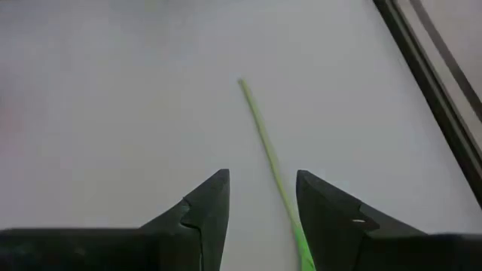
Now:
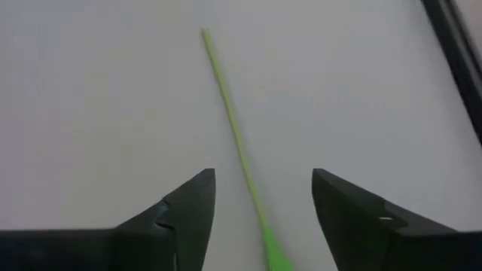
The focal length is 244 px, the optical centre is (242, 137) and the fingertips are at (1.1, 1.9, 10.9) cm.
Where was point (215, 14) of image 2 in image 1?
[248, 67]
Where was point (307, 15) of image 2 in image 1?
[317, 64]
